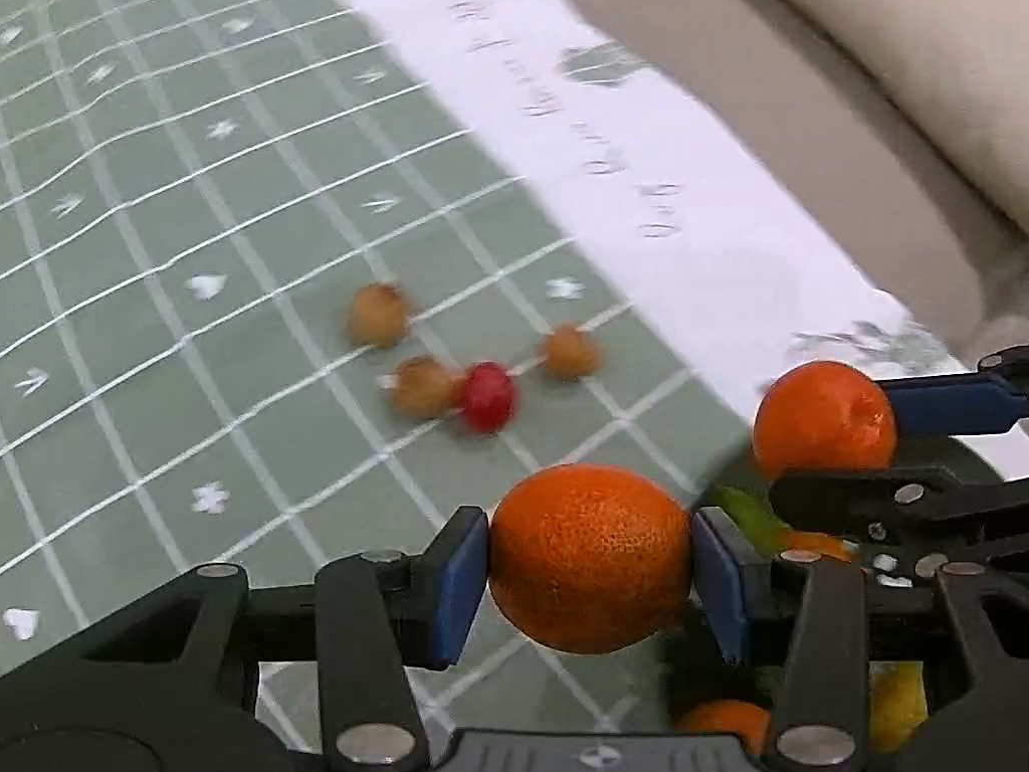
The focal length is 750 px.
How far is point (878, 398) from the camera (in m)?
0.198
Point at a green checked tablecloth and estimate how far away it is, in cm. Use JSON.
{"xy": [92, 180], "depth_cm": 32.7}
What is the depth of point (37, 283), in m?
0.289
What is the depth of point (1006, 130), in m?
0.478
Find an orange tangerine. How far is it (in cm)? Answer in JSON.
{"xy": [592, 557], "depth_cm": 13.7}
